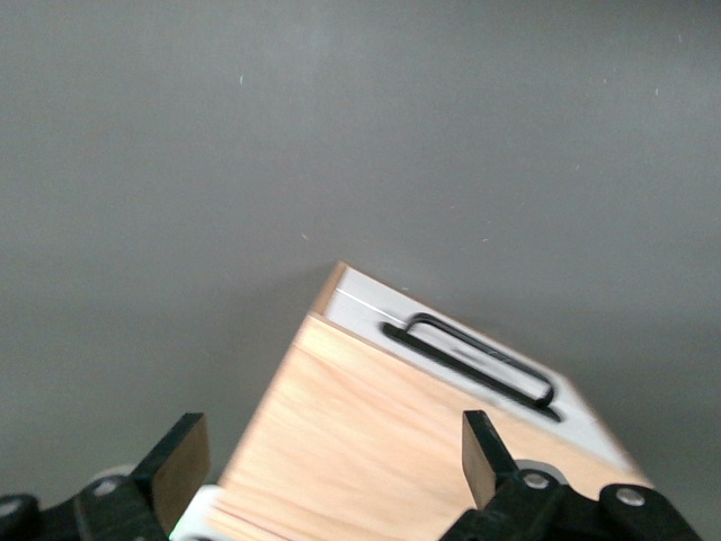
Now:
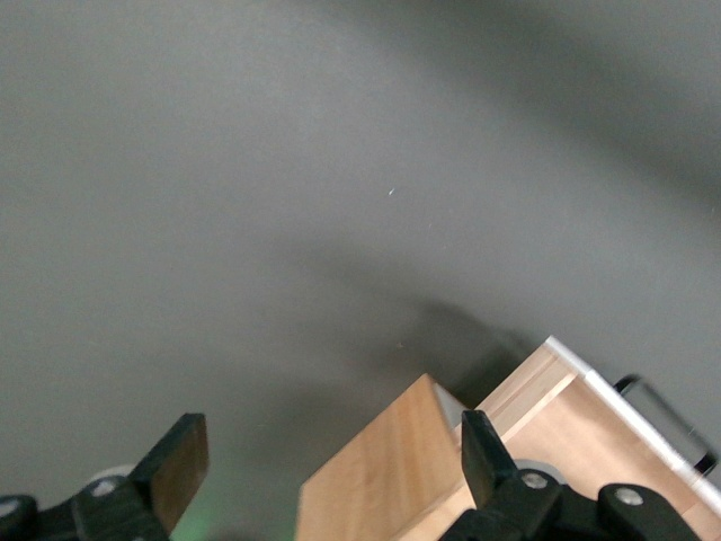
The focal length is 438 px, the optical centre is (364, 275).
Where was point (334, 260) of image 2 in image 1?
[212, 163]
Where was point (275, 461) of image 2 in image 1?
[228, 390]
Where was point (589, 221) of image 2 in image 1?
[457, 44]
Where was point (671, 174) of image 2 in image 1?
out of view
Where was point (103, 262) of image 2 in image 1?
[22, 220]
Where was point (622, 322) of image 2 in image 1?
[541, 152]
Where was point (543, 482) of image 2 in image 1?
on the gripper
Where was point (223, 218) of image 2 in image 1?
[104, 149]
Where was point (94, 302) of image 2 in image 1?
[26, 261]
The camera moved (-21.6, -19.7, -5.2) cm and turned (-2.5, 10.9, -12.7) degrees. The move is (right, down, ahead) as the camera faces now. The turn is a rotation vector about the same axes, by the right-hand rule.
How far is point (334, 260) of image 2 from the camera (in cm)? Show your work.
In image 1: (212, 163)
Lens distortion: small
With the camera's turn undone = (212, 163) rotated by (2.5, -10.9, 12.7) degrees = (143, 88)
Shift in x = 143 - 334 = -191 px
Pixels from centre = 143 - 364 = -221 px
Depth = (focal length * move right - pixels from centre * move ahead) / shift = (438 * (-21.6) - (-221) * (-5.2)) / (-191) = (-9460.8 - 1149.2) / (-191) = -10610 / (-191) = 55.5 cm
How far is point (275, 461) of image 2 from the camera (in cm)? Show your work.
In image 1: (228, 390)
Lens distortion: small
With the camera's turn undone = (228, 390) rotated by (2.5, -10.9, 12.7) degrees = (110, 334)
Shift in x = 110 - 275 = -165 px
Pixels from centre = 110 - 364 = -254 px
Depth = (focal length * move right - pixels from centre * move ahead) / shift = (438 * (-21.6) - (-254) * (-5.2)) / (-165) = (-9460.8 - 1320.8) / (-165) = -10781.6 / (-165) = 65.3 cm
